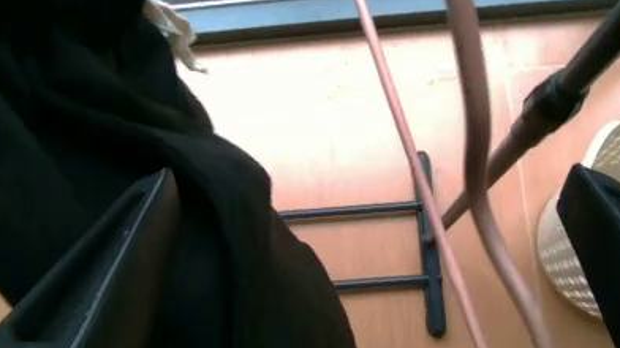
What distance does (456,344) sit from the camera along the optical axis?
3.502 ft

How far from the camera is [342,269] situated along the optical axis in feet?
3.765

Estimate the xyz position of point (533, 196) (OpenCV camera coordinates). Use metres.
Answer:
(0.509, 0.052, 1.134)

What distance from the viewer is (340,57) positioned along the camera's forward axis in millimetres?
1311

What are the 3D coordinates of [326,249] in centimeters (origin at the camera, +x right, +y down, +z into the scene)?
(3.9, 17.3, 116.5)

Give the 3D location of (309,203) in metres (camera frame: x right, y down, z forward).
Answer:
(0.000, 0.071, 1.218)

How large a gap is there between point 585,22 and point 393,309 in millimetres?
847

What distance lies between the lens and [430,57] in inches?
50.40

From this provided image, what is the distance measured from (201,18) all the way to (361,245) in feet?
2.283

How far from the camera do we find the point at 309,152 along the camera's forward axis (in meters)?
1.268

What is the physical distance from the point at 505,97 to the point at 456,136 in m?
0.157

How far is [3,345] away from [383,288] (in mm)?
1045

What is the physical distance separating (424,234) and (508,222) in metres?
0.193

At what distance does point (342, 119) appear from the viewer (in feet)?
4.193

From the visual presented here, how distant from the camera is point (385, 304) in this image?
1111 millimetres

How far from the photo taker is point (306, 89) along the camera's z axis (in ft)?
4.267

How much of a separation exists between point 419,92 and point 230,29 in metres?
0.494

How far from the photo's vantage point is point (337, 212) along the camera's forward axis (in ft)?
3.873
